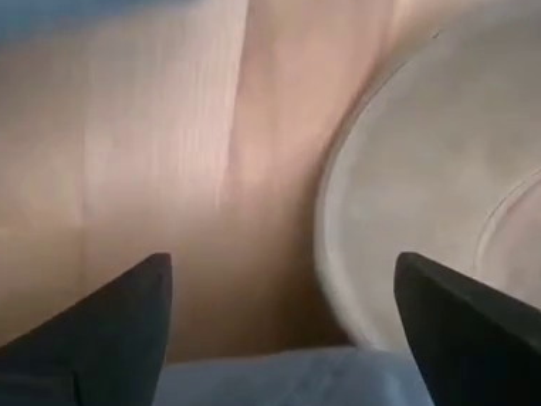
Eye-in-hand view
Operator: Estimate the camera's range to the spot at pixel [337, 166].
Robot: around 15.8cm
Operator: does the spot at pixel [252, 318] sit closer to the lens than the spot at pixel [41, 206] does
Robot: no
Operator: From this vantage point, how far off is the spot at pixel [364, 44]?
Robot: around 15.1cm
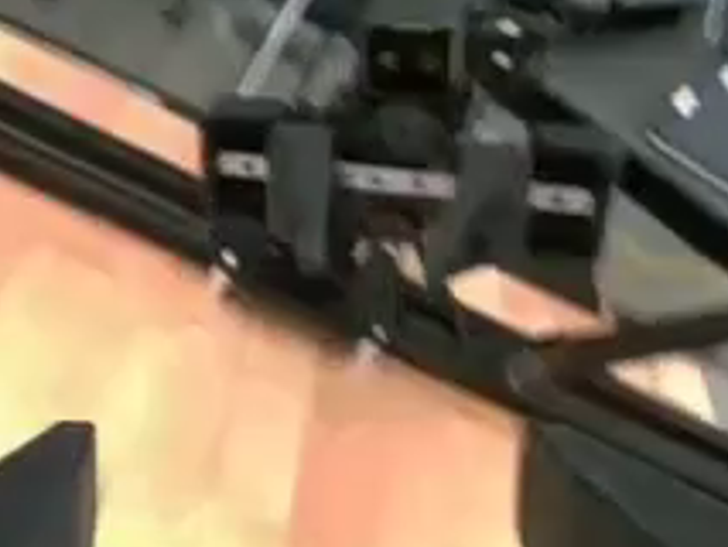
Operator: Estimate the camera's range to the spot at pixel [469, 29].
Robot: around 51.4cm
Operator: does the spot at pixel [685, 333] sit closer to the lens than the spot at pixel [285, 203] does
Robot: no
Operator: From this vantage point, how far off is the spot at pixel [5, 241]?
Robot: around 65.1cm
